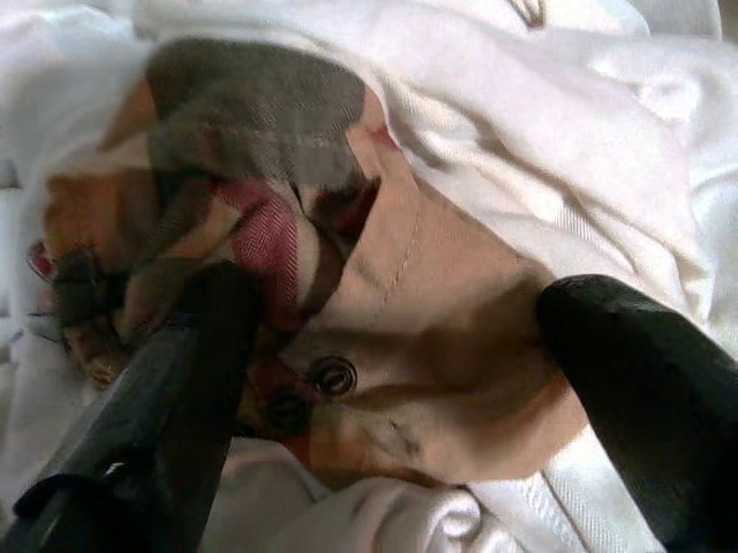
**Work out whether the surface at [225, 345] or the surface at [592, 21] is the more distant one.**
the surface at [592, 21]

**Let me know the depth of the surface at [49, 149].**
about 0.121 m

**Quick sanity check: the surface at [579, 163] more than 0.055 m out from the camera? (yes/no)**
yes

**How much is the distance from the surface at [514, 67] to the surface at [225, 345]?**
about 0.092 m

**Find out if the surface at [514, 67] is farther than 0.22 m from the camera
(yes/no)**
no

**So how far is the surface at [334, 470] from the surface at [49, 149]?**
about 0.110 m

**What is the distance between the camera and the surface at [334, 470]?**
about 0.107 m

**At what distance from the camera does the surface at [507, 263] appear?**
about 0.099 m

